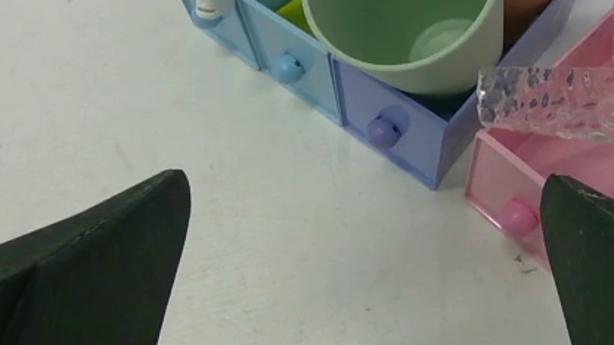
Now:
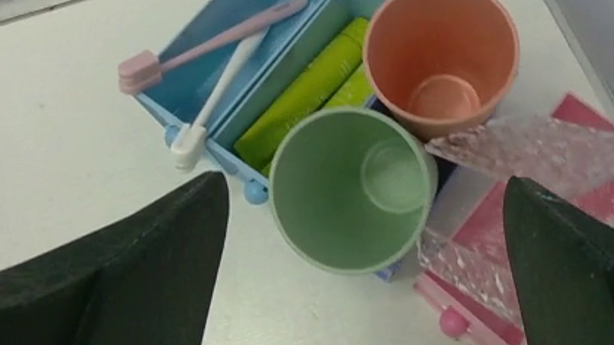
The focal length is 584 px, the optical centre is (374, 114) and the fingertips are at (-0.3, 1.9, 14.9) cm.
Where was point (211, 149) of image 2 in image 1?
[243, 2]
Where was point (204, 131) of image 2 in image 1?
out of view
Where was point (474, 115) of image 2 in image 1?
out of view
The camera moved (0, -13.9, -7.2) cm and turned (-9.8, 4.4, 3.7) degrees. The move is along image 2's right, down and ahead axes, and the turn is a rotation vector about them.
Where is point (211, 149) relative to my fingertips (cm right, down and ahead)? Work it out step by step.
Same point in image 1: (243, 2)
Lens distortion: small
Without the rotation = (243, 2) rotated by (9.8, -4.4, -3.7) degrees = (176, -99)
Disparity in y = -99 - 149 = -248 px
Pixels from centre = -99 - 114 = -213 px
Depth = (focal length * move down - pixels from centre * move ahead) / disparity = (584 * (-13.9) - (-213) * (-7.2)) / (-248) = (-8117.6 - 1533.6) / (-248) = -9651.2 / (-248) = 38.9 cm
Right of the camera = (x - centre x) * depth / focal length = (211 - 374) * 38.9 / 584 = -10.9 cm
Down from the camera = (y - centre y) * depth / focal length = (149 - 114) * 38.9 / 584 = 2.3 cm
Offset = (right, down, depth) - fingertips = (-10.9, 2.3, 38.9) - (-0.3, 1.9, 14.9) = (-10.6, 0.4, 24.0) cm
Between the fingers? no
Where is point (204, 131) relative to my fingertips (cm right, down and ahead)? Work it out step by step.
Same point in image 1: out of view, so can't triangulate
Depth by eye: about 38.1 cm
Right of the camera = (x - centre x) * depth / focal length = (204 - 374) * 38.1 / 584 = -11.1 cm
Down from the camera = (y - centre y) * depth / focal length = (131 - 114) * 38.1 / 584 = 1.1 cm
Offset = (right, down, depth) - fingertips = (-11.1, 1.1, 38.1) - (-0.3, 1.9, 14.9) = (-10.8, -0.8, 23.2) cm
Between the fingers? no
